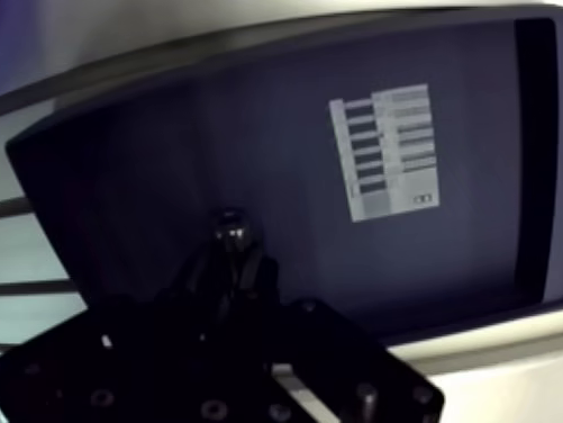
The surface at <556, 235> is 1in above the tabletop.
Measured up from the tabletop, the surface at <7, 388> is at 4in.
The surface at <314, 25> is 0in above the tabletop.
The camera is 6in above the tabletop.
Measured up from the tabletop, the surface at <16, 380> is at 4in.
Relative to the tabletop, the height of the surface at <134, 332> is 3in.
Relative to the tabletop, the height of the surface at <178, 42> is 0in.
